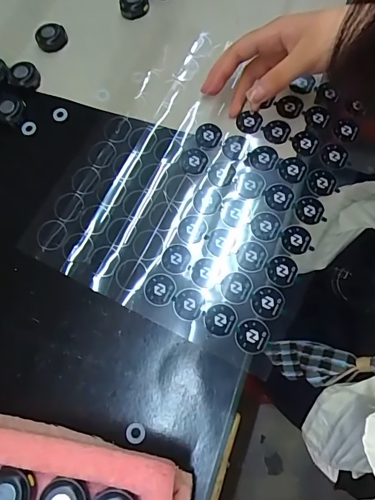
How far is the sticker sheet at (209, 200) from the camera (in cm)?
33.5
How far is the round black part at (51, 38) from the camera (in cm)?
38.6
